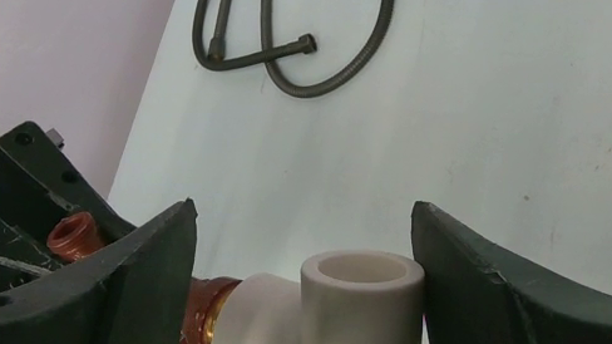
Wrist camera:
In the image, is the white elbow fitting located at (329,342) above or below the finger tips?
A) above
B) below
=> B) below
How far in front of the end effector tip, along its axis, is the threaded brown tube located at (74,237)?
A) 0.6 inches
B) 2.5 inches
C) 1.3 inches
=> A) 0.6 inches
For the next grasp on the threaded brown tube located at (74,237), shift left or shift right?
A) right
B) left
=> B) left
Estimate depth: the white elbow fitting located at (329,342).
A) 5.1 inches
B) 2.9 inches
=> A) 5.1 inches
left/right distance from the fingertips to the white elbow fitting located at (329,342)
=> right by 0.3 inches
